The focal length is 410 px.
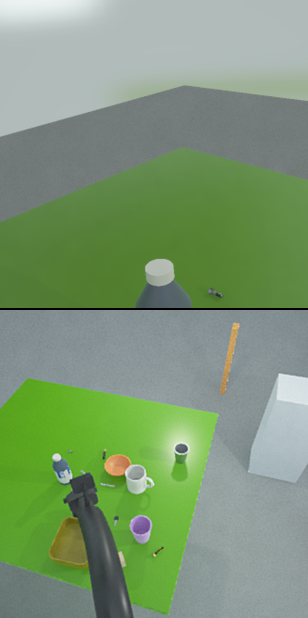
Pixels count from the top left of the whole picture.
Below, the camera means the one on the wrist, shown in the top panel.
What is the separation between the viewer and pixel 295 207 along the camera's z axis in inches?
33.38

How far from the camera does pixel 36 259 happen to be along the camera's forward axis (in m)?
0.76

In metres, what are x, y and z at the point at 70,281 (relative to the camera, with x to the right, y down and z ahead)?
(-0.139, 0.214, 0.687)

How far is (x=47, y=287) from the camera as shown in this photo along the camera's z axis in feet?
2.23

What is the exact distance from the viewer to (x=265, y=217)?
2.693ft

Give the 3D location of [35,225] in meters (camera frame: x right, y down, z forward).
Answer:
(-0.250, 0.152, 0.885)

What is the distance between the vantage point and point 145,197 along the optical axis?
960 millimetres

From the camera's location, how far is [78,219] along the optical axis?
89.0cm

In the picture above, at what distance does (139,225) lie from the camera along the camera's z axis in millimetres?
839

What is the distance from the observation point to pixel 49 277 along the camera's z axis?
27.79 inches

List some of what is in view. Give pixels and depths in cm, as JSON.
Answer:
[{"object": "bolt", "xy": [213, 293], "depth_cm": 61.3}]
